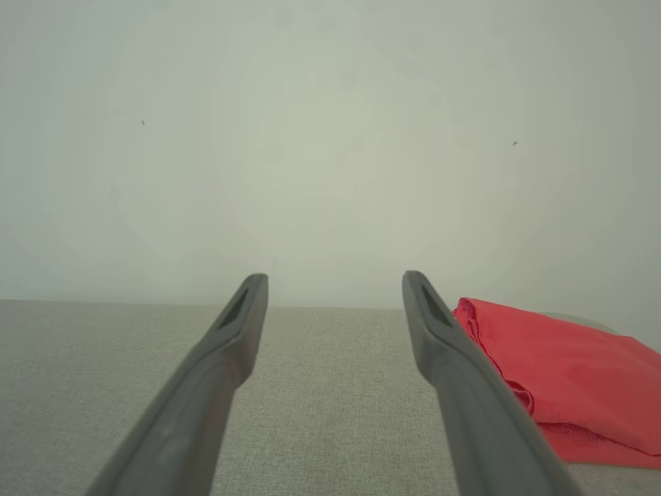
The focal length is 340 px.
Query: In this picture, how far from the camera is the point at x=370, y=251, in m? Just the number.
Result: 0.561
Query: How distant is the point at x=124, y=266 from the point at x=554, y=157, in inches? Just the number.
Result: 29.3
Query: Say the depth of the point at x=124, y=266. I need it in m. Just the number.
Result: 0.643
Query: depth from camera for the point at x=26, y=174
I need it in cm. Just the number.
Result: 61.9
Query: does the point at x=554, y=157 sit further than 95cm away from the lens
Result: No.
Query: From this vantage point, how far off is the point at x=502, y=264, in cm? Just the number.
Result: 53.3
